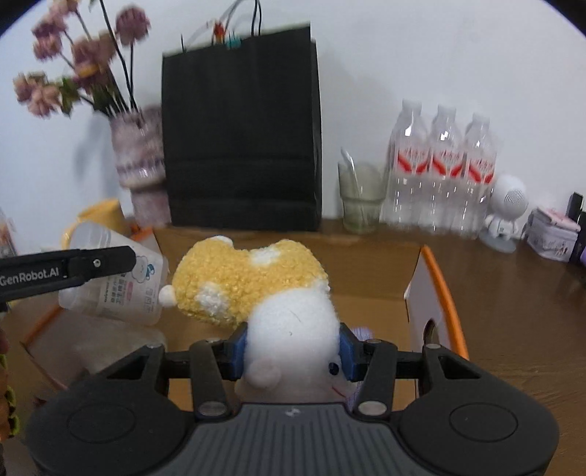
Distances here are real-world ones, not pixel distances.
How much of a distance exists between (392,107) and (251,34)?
259mm

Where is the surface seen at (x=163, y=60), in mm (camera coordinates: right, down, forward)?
(-215, -328, 310)

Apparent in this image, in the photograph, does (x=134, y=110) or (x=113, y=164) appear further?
(x=113, y=164)

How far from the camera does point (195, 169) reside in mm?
397

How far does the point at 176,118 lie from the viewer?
0.359 metres

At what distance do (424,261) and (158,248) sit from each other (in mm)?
319

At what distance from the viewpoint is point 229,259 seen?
14.8 centimetres

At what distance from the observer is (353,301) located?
0.296 meters

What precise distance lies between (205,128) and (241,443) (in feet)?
1.377

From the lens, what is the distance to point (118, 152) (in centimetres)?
39.3

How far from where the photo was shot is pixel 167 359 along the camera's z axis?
0.082 metres

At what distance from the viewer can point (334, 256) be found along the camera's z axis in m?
0.283

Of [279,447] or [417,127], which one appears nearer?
[279,447]

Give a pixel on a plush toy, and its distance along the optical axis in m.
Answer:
(256, 293), 0.136 m

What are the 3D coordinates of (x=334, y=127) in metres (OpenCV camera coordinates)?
(0.067, -0.237, 0.433)

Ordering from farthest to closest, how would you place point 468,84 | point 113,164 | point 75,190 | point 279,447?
point 75,190, point 113,164, point 468,84, point 279,447

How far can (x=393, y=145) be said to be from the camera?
1.304 feet

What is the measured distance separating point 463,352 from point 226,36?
48.1 centimetres
